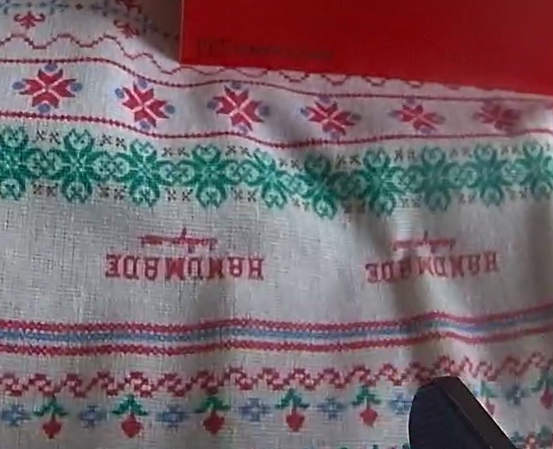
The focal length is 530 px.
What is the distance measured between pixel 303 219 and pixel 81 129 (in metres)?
0.064

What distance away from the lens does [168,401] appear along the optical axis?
145 mm

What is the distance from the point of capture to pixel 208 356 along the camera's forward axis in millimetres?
152

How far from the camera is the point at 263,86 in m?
0.187

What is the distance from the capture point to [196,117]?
17.8 cm

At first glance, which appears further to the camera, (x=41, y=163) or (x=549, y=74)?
(x=549, y=74)

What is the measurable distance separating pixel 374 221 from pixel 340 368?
0.043 metres

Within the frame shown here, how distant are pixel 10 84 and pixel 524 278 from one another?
15.7 cm

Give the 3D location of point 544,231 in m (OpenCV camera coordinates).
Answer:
(0.083, 0.003, 0.182)

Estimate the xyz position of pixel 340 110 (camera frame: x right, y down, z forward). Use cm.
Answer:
(2.0, -3.4, 19.0)

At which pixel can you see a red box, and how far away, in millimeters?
(418, 24), 177 millimeters

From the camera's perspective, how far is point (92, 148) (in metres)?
0.159

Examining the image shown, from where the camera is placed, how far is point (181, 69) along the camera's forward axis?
188 millimetres

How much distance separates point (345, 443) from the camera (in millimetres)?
148

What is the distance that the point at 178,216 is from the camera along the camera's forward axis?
164 mm

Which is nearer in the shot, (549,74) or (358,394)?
(358,394)
